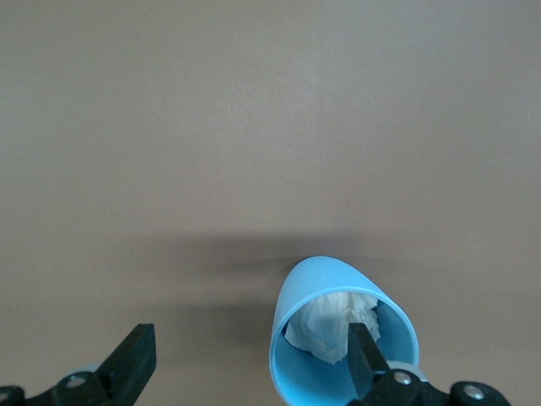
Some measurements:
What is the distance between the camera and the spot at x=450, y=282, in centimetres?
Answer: Looks like 27 cm.
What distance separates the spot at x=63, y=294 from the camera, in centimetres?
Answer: 28 cm or so.
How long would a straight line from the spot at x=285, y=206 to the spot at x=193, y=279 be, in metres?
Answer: That's roughly 0.10 m.
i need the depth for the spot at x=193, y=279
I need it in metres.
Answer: 0.27 m from the camera.
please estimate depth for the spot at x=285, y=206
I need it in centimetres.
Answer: The camera is 26 cm from the spot at x=285, y=206.
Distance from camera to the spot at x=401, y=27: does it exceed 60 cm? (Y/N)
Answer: N
